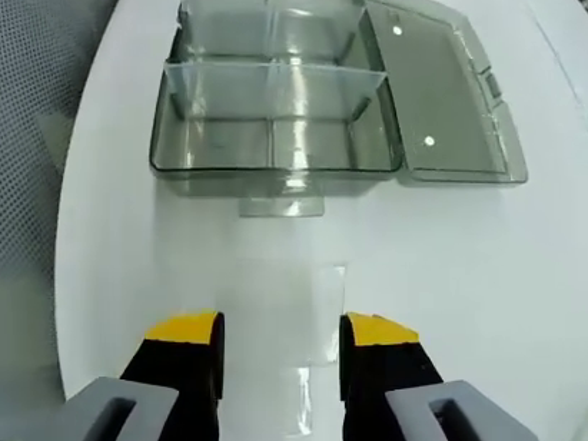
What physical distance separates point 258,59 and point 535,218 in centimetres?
25.7

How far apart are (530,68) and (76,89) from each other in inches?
18.42

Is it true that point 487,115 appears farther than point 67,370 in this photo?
Yes

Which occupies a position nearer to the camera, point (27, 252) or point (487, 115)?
point (27, 252)

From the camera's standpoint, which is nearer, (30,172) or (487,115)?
(30,172)

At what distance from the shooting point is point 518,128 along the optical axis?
21.4 cm

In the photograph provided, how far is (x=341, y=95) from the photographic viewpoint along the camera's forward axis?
0.154 m

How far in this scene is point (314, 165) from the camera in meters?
0.174

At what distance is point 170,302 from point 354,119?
150 mm

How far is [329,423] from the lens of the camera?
148mm

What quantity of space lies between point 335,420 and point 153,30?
29.3 cm

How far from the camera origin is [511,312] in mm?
178

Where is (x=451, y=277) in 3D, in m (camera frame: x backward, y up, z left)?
(-0.176, -0.039, -0.102)

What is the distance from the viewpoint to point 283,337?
0.155 metres

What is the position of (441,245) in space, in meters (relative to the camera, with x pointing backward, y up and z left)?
(-0.179, -0.018, -0.095)

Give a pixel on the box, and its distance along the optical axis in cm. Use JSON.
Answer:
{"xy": [269, 73], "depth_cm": 13.3}

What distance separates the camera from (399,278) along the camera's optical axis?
171mm

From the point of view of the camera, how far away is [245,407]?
14.4 cm
